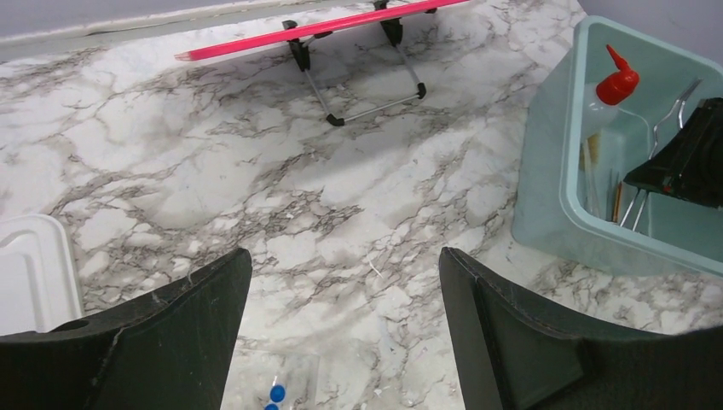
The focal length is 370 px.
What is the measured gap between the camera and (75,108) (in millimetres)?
444

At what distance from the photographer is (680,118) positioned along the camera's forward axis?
0.50 meters

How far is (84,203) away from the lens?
1.343ft

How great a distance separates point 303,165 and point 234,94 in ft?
0.45

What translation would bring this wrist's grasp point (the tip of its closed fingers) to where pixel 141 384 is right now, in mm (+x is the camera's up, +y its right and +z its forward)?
(-17, -38, -75)

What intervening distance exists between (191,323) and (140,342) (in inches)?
0.88

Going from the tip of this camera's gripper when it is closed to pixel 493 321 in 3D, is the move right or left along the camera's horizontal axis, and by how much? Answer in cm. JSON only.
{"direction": "right", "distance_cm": 3.9}

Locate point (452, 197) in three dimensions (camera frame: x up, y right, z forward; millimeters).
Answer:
(16, 117, 497)

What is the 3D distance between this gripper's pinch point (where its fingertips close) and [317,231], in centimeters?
30.3

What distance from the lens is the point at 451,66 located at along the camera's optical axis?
57.6 centimetres

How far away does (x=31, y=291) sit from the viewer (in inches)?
14.15

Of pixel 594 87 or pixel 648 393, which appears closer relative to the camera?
pixel 648 393

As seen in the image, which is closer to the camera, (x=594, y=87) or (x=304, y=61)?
(x=594, y=87)

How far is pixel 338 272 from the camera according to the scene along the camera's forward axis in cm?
43.5

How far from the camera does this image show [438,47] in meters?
0.58

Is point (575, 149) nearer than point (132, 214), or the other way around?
point (575, 149)

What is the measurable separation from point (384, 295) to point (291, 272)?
0.370 feet

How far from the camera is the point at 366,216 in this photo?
46.5 centimetres

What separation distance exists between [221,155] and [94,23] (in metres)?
0.26

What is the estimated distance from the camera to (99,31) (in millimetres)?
487

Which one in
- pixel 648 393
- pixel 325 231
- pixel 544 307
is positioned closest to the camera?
pixel 648 393

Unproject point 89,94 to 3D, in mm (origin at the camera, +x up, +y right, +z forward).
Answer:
(142, -343, 453)

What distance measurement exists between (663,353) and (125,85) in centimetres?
57.0

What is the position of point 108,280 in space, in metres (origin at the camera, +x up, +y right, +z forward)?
(-0.075, -0.272, 0.388)

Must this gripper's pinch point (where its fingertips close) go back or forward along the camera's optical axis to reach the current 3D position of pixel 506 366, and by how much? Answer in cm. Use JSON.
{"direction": "back", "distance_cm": 6.4}

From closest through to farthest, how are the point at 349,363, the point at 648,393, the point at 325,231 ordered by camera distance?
the point at 648,393 < the point at 349,363 < the point at 325,231

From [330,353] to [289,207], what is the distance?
6.91 inches
